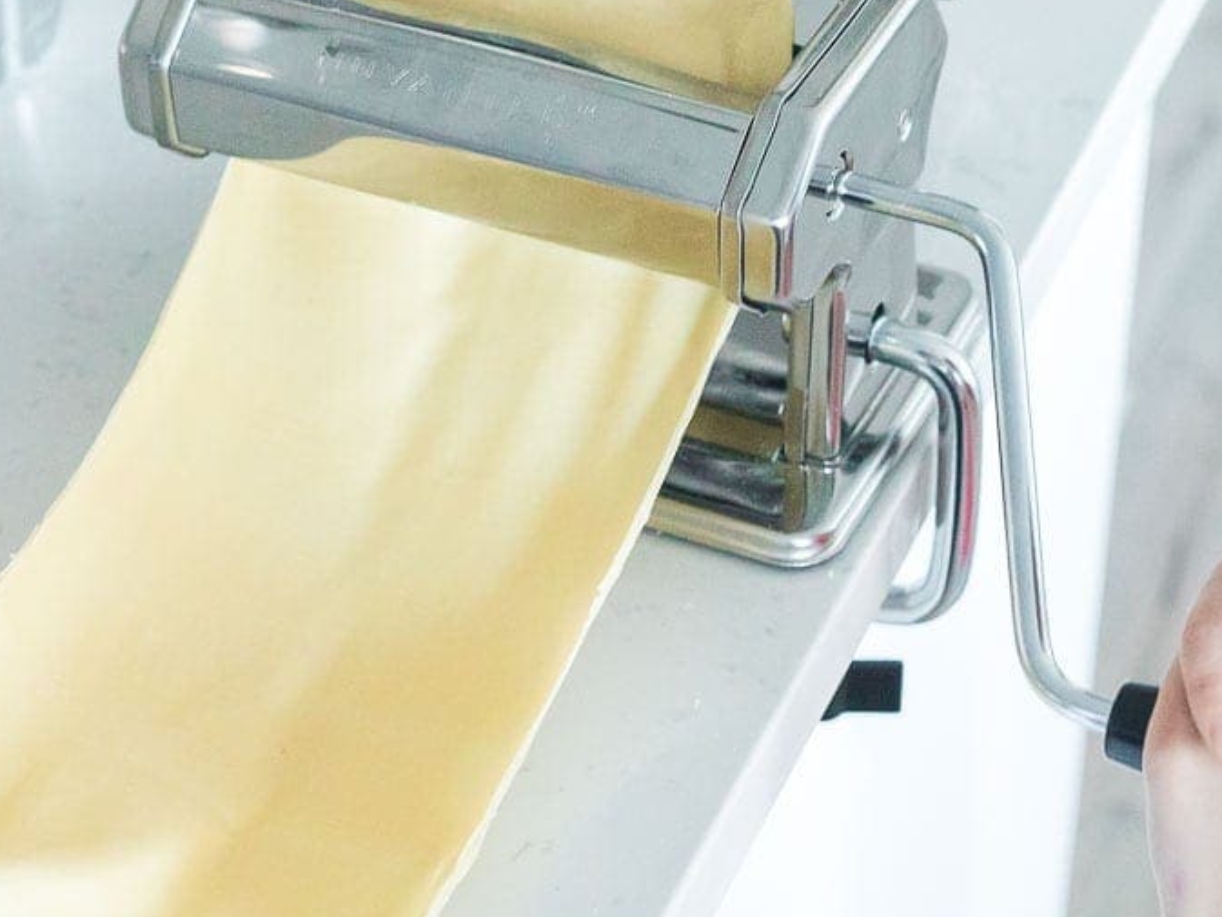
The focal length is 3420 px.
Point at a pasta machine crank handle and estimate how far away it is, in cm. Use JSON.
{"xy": [1024, 476], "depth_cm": 81.4}
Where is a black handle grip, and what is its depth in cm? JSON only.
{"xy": [1143, 718], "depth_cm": 79.2}
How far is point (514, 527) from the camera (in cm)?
79.5
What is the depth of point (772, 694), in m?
0.796
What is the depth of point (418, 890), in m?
0.728
